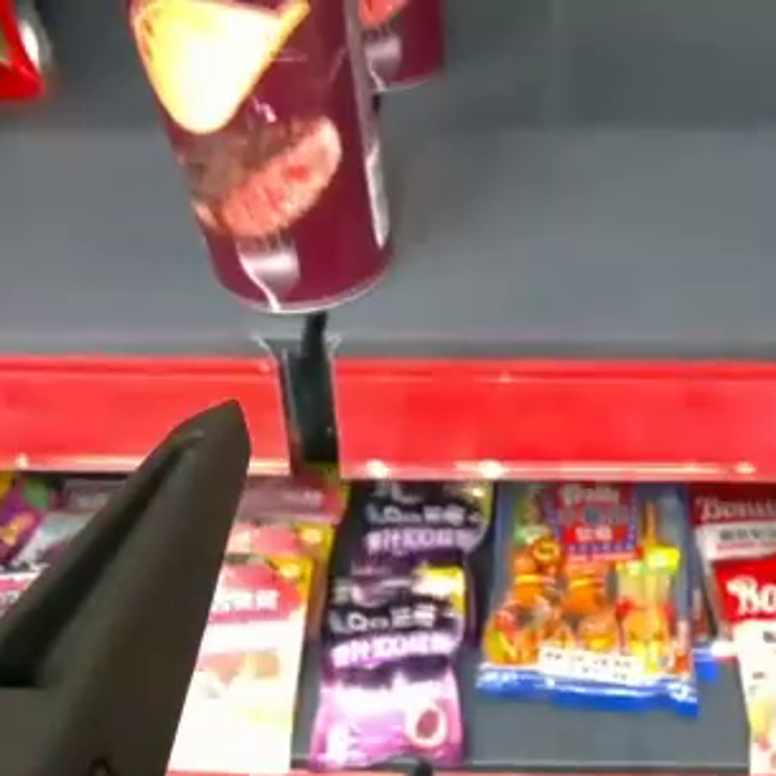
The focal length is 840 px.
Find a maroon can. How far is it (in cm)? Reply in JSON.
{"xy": [255, 72], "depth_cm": 23.1}
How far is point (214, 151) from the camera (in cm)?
25.2
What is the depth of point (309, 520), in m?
0.706
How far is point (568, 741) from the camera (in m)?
0.610
